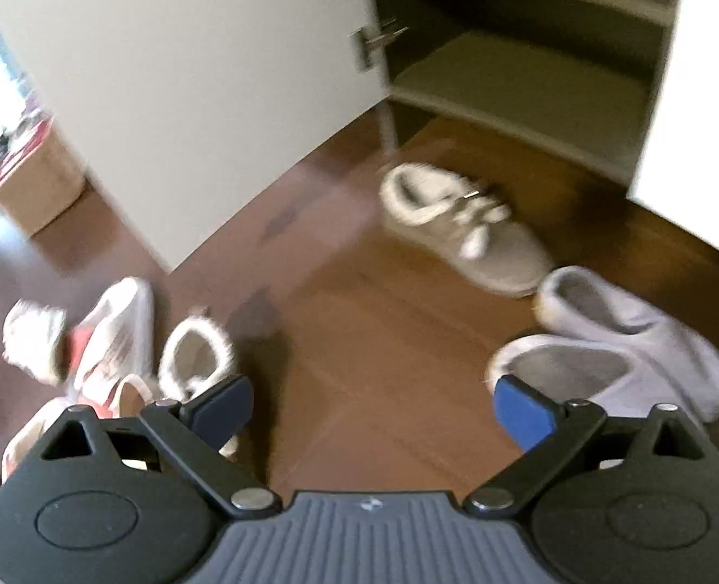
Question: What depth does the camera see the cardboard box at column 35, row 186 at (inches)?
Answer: That's 29.1 inches.

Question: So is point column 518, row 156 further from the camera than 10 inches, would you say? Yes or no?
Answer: yes

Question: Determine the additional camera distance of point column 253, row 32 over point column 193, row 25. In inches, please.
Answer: The gap is 2.0 inches.

